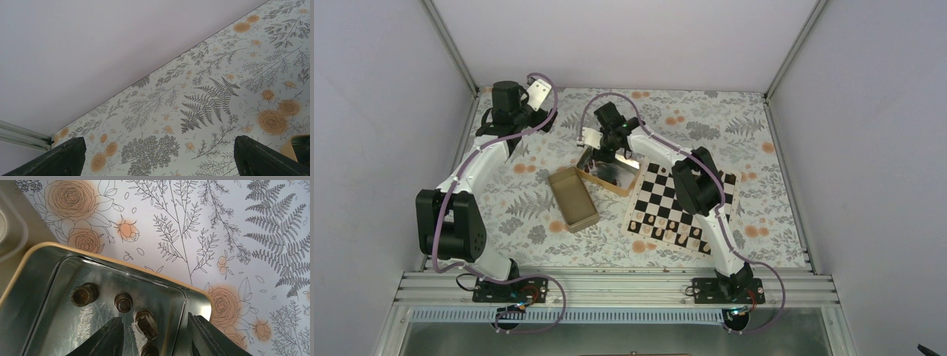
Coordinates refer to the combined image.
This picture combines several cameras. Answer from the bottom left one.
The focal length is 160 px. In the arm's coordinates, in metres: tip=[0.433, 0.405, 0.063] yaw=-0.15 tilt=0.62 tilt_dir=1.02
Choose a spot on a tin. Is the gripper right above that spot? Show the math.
Tin: pixel (44, 326)
Spot straight below the gripper: (149, 317)
Error right in the image ≈ -0.081 m
Error up in the image ≈ -0.006 m
Image right, in the arm's axes = (cos(yaw), sin(yaw)) = (cos(-0.15), sin(-0.15)) = (0.989, -0.149)
Image up, in the arm's axes = (-sin(yaw), cos(yaw)) = (0.149, 0.989)
Move = error right × image right + error up × image up = -0.081 × (0.989, -0.149) + (-0.006) × (0.149, 0.989) = (-0.081, 0.006) m
Target = tip + move = (0.433, 0.405) + (-0.081, 0.006) = (0.352, 0.411) m
Distance to move = √((-0.081)² + 0.006²) = 0.081 m
Lined up (within 0.02 m)? 0.081 ≥ 0.02, so no
